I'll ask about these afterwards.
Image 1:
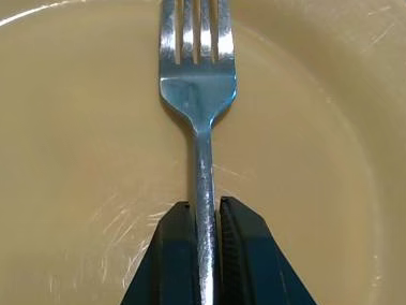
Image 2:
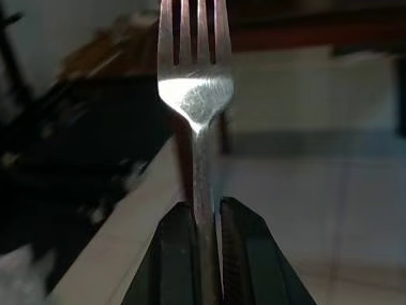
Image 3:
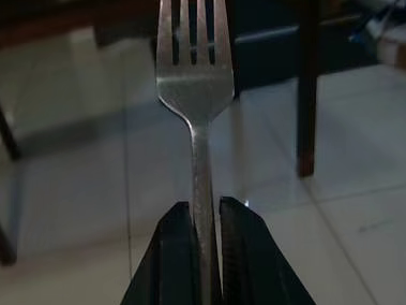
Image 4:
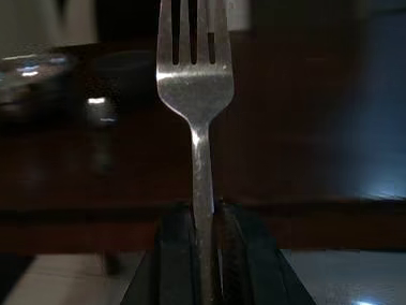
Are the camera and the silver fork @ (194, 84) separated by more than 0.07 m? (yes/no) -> Yes
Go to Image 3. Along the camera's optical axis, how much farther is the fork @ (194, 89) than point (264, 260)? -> Estimated 0.045 m.
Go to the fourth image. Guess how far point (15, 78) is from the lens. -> Point (15, 78) sits about 0.596 m away.
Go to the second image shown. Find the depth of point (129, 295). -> Point (129, 295) sits about 0.080 m away.
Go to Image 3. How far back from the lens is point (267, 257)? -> I'd say 0.081 m.
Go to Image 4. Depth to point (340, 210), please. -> The camera is 0.378 m from point (340, 210).
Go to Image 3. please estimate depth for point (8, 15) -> Approximately 0.852 m.
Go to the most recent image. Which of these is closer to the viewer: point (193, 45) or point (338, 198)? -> That's point (193, 45).
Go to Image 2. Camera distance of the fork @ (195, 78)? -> Its depth is about 0.122 m.
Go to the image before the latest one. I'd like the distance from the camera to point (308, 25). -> Approximately 1.008 m.
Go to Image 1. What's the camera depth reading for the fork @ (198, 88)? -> Around 0.127 m.
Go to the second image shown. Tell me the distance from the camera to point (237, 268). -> Looks like 0.080 m.
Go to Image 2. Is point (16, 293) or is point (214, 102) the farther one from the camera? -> Point (16, 293) is further.
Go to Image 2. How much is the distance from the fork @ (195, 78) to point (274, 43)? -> Estimated: 0.809 m.
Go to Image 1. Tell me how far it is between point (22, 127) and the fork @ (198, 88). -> About 0.051 m.
